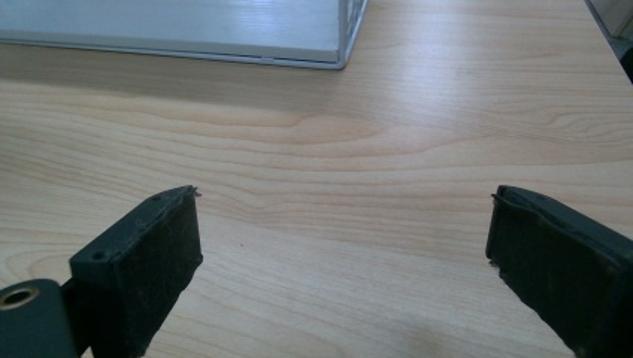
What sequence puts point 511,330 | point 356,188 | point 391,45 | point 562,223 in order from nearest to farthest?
point 562,223 < point 511,330 < point 356,188 < point 391,45

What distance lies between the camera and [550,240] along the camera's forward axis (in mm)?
72

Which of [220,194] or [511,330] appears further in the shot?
[220,194]

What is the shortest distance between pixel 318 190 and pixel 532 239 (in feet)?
0.362

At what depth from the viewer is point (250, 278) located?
0.147m

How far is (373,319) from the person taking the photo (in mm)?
133

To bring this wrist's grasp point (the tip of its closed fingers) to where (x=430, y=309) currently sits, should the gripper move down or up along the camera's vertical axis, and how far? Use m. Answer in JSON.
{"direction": "down", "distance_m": 0.048}

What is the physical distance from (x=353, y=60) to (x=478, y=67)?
0.297 ft

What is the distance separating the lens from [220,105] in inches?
8.92

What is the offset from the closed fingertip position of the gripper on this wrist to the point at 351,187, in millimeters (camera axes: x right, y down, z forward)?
(10, -2, 63)

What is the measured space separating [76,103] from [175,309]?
0.630 ft

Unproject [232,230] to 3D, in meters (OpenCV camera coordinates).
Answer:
(-0.042, 0.026, 0.164)

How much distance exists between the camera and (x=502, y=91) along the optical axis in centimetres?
21.4

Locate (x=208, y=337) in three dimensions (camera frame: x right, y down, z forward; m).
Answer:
(-0.044, 0.065, 0.132)

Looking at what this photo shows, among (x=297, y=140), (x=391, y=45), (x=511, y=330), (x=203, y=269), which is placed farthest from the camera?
(x=391, y=45)

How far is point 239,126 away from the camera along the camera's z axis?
0.212m

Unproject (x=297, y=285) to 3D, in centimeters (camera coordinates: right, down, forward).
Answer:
(-0.8, 4.7, 14.4)

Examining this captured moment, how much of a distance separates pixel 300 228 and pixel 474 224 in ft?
0.275

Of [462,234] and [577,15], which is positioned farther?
[577,15]

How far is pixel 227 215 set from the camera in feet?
0.556

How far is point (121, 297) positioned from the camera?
6.0cm

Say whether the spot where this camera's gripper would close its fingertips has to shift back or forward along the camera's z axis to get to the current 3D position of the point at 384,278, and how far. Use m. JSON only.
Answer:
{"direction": "forward", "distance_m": 0.031}

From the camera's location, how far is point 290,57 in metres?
0.243

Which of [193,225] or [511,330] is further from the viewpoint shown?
[511,330]

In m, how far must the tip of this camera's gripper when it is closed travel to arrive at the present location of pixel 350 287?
0.051

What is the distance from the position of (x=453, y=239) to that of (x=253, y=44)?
0.645 feet

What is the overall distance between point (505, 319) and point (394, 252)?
0.164ft
